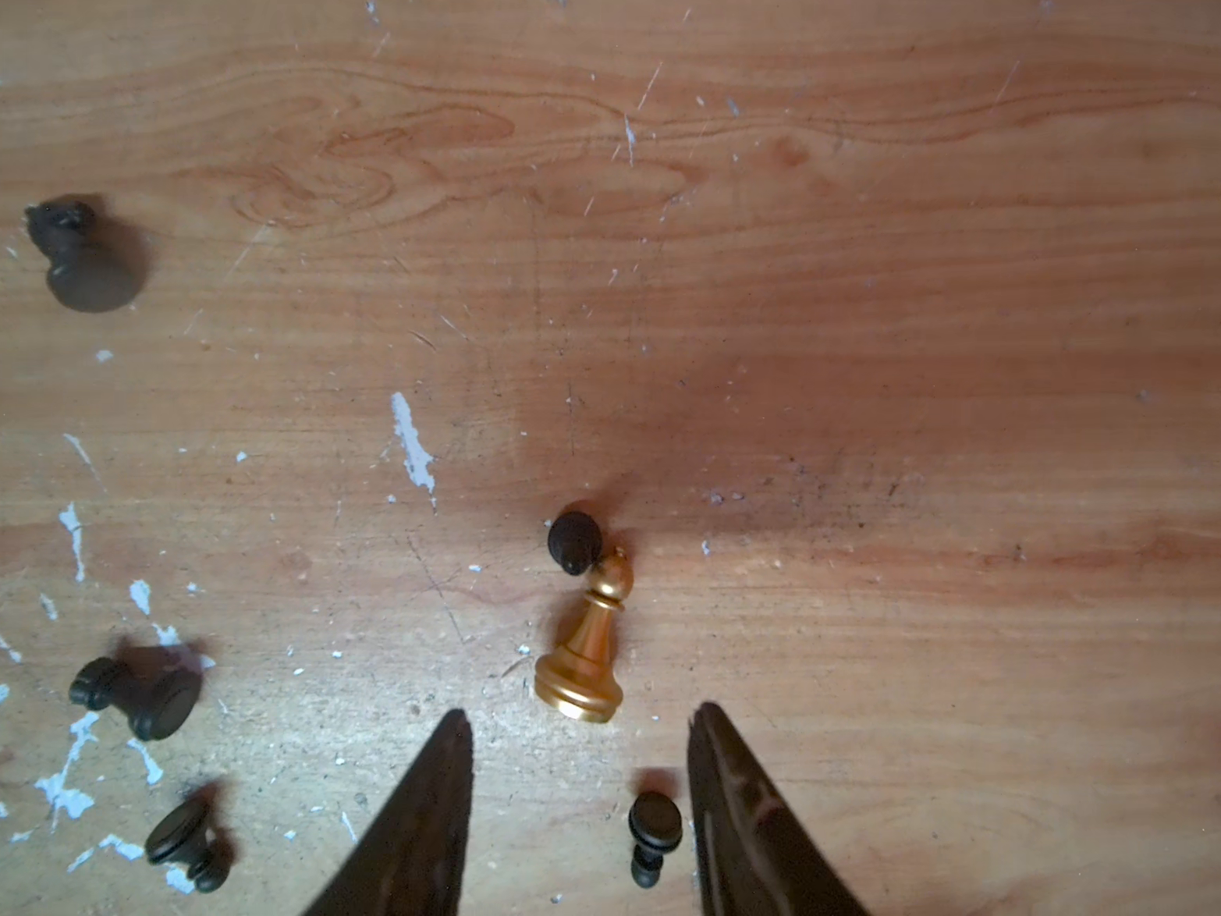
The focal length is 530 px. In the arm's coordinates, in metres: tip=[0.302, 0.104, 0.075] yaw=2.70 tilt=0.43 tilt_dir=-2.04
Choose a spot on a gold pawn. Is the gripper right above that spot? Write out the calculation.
Gold pawn: at (578, 687)
Spot straight below the gripper: (585, 622)
Offset right in the picture ≈ -0.002 m
Offset up in the picture ≈ -0.013 m
Picture right, in the arm's axes = (cos(yaw), sin(yaw)) = (cos(2.70), sin(2.70)) = (-0.904, 0.427)
Picture up, in the arm's axes = (-sin(yaw), cos(yaw)) = (-0.427, -0.904)
Move = offset right * picture right + offset up * picture up = -0.002 * (-0.904, 0.427) + (-0.013) * (-0.427, -0.904) = (0.007, 0.011) m
Target = tip + move = (0.302, 0.104) + (0.007, 0.011) = (0.309, 0.115) m
Distance to move = sqrt(0.007^2 + 0.011^2) = 0.013 m
Lined up (within 0.02 m)? 0.013 < 0.02, so yes
